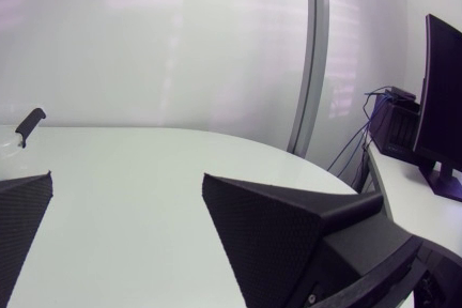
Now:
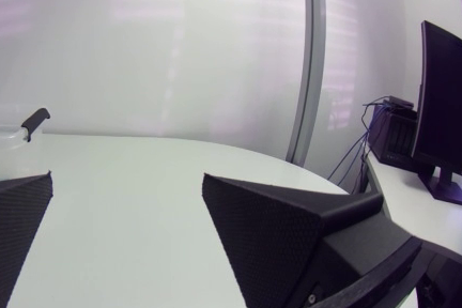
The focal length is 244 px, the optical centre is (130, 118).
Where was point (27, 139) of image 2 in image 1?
[22, 145]
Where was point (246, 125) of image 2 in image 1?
[247, 114]
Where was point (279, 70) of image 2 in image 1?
[280, 58]
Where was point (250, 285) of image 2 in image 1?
on the gripper
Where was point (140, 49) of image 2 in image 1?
[137, 39]
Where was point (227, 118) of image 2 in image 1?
[227, 107]
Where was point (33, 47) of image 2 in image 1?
[28, 40]
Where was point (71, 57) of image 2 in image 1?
[66, 48]
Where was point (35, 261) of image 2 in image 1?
[37, 265]
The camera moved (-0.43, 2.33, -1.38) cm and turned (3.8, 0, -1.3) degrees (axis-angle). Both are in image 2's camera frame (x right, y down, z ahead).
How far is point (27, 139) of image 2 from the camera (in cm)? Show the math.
In image 1: (22, 145)
Lens distortion: too large to triangulate
Depth ≈ 30.4 cm
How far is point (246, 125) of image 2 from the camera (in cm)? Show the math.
In image 1: (247, 114)
Lens distortion: too large to triangulate
Depth ≈ 85.0 cm
